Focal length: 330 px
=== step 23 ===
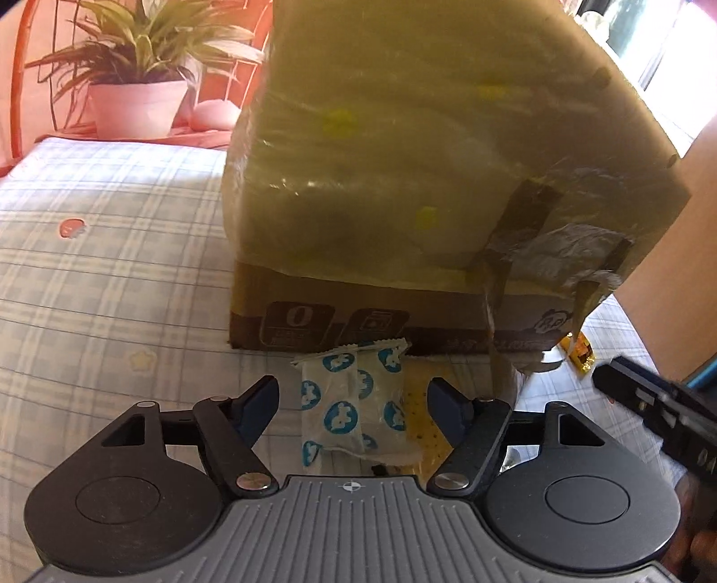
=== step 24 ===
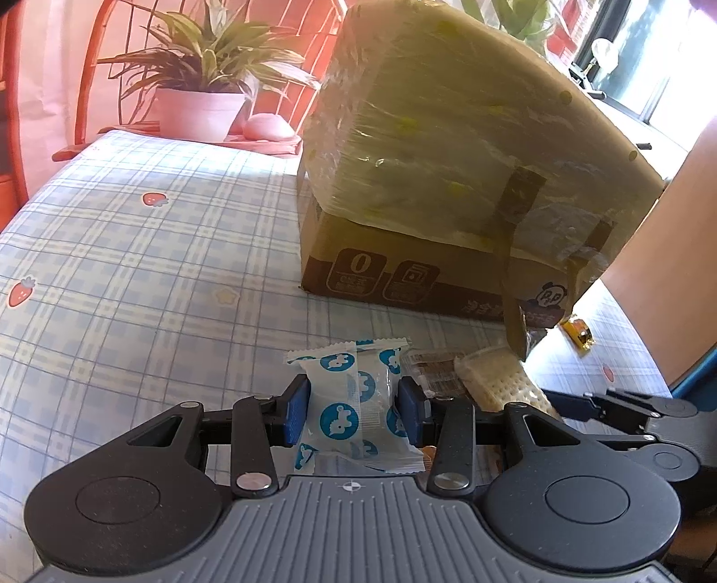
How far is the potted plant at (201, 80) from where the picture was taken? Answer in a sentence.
The potted plant at (201, 80) lies at roughly 37.2 centimetres from the camera.
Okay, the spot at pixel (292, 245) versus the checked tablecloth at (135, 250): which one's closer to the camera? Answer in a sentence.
For the spot at pixel (292, 245) versus the checked tablecloth at (135, 250), closer to the camera is the checked tablecloth at (135, 250).
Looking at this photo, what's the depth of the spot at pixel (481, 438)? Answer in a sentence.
In this image, the depth of the spot at pixel (481, 438) is roughly 9.3 centimetres.
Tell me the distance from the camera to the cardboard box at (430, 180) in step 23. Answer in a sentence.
From the lens, the cardboard box at (430, 180) in step 23 is about 11.4 centimetres away.
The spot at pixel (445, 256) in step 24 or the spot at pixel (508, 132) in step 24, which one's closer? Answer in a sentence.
Between the spot at pixel (508, 132) in step 24 and the spot at pixel (445, 256) in step 24, the lens is nearest to the spot at pixel (508, 132) in step 24.
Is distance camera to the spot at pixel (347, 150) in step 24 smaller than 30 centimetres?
Yes.
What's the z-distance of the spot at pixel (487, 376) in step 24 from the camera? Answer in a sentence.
Looking through the camera, the spot at pixel (487, 376) in step 24 is about 22.3 centimetres away.
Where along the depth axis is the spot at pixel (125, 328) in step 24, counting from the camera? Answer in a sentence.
Relative to the camera, the spot at pixel (125, 328) in step 24 sits at a depth of 18.4 centimetres.
